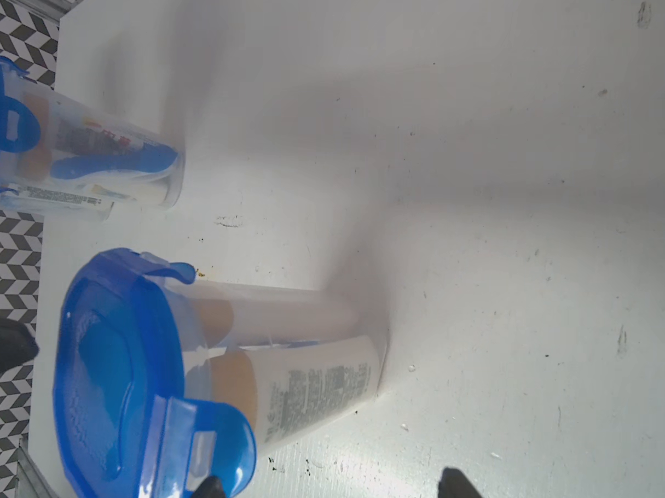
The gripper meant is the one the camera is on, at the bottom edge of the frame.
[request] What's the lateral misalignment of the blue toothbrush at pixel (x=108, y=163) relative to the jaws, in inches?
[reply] 6.7 left
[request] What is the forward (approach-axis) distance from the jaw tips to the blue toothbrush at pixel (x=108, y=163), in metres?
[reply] 0.252
